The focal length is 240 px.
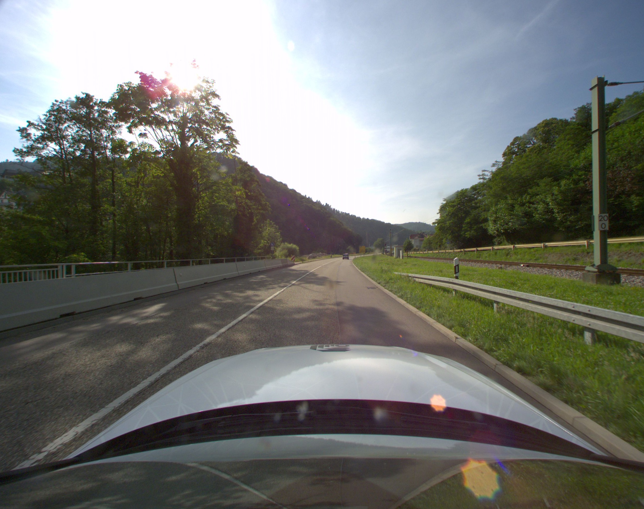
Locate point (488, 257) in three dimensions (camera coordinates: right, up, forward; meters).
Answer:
(19.92, -0.51, 29.64)

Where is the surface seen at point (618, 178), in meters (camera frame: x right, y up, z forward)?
(25.89, 6.54, 21.39)

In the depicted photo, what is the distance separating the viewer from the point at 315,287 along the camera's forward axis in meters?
11.1

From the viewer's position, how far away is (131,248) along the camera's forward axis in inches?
836

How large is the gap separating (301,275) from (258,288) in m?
6.56

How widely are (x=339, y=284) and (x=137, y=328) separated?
27.4 ft

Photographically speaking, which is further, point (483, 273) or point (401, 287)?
point (483, 273)

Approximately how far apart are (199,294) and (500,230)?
34124mm

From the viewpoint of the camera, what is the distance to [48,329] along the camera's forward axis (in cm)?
517

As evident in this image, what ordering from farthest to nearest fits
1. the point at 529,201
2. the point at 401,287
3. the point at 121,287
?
1. the point at 529,201
2. the point at 401,287
3. the point at 121,287

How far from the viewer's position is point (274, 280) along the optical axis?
14627mm

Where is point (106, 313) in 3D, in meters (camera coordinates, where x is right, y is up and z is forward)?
(-5.99, -1.61, 6.56)

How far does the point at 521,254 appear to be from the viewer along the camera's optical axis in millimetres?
23548

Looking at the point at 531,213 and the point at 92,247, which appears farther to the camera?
the point at 531,213

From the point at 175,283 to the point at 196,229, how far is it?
43.5ft

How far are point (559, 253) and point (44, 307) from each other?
28.8 m

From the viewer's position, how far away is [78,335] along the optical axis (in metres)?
4.71

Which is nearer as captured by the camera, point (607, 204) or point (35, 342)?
point (35, 342)

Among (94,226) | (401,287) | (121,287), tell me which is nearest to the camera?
(121,287)

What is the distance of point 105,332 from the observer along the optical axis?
16.0 ft

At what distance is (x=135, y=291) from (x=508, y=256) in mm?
30766

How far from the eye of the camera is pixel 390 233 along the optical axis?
66753mm

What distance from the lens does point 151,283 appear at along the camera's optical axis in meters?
8.52
